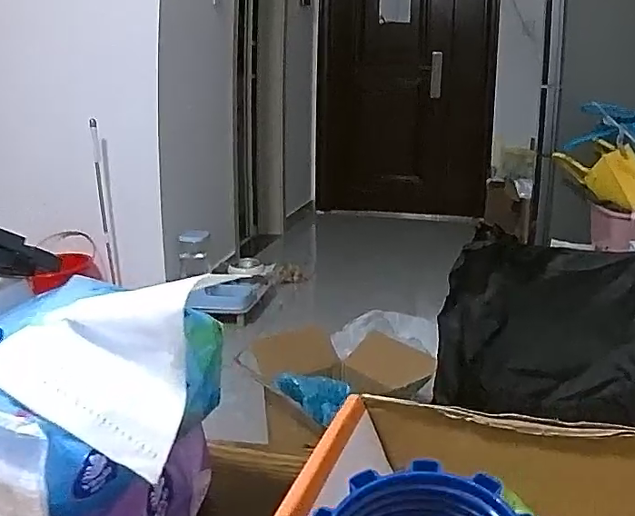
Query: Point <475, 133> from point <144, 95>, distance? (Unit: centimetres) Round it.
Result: My estimate is 248 centimetres.
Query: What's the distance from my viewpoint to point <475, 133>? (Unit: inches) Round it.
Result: About 169 inches from the camera.
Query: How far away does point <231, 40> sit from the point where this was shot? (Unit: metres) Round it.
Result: Around 3.14 metres.
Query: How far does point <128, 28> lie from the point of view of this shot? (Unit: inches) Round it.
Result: 94 inches from the camera.
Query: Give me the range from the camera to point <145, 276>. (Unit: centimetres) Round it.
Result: I'd say 263 centimetres.
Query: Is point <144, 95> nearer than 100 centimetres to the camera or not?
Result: Nope.
